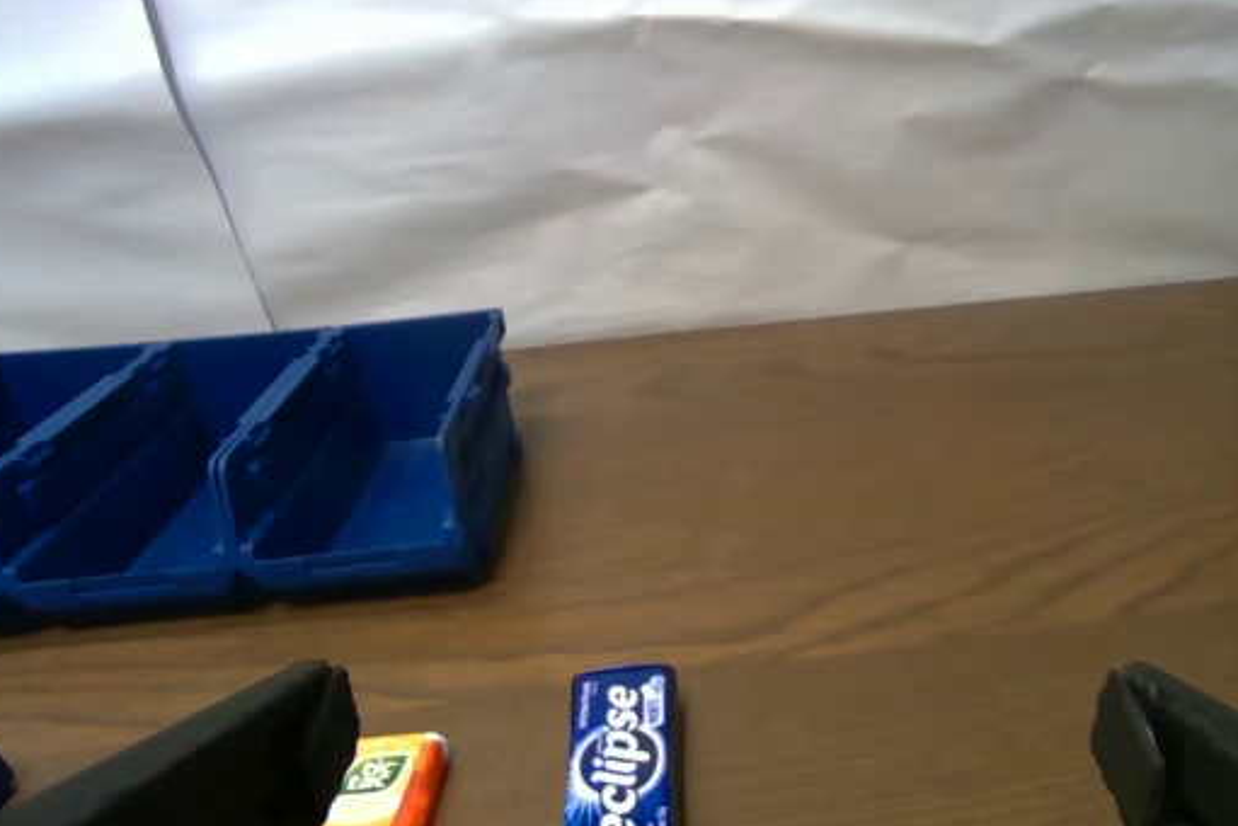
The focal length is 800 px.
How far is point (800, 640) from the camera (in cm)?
33.7
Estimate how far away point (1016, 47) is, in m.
0.548
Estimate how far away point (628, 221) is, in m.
0.583
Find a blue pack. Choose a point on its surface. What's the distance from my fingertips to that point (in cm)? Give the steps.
Where the fingertips would meet: pixel (737, 663), depth ≈ 9.9 cm
Blue pack: pixel (623, 759), depth ≈ 26.2 cm
Forward = object depth − fingertip depth = 26.2 − 9.9 = 16.3 cm
Right of the fingertips ≈ -3.7 cm
Down from the fingertips ≈ 8.2 cm
Straight-line distance = √(forward² + right² + down²) = √(16.3² + (-3.7)² + 8.2²) = 18.6 cm
